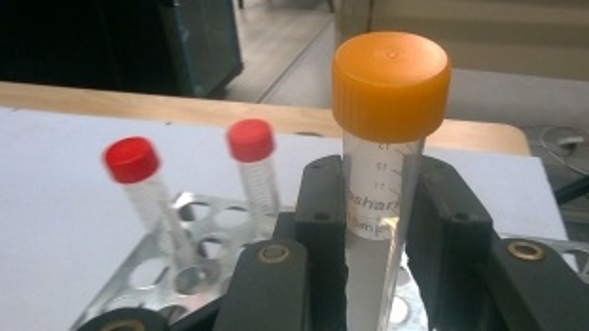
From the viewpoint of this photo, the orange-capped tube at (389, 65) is 6.6 cm away.
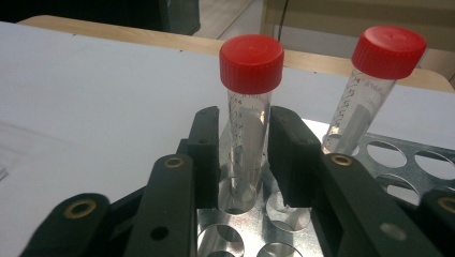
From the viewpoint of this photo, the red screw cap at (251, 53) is 6.5 cm away.
